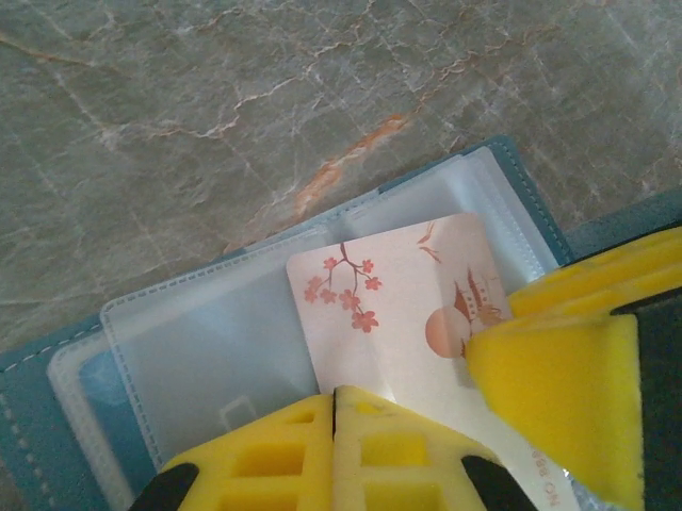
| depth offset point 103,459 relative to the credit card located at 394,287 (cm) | -2.3 |
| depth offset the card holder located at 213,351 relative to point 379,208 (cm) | -2.6 |
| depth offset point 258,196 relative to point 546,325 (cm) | 3.1 |
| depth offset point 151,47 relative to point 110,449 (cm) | 2.7 |
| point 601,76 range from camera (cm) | 19.4 |
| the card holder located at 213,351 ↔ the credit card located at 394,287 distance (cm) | 4.7 |
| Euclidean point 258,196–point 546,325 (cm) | 7.5 |
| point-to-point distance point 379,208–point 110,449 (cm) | 8.9 |
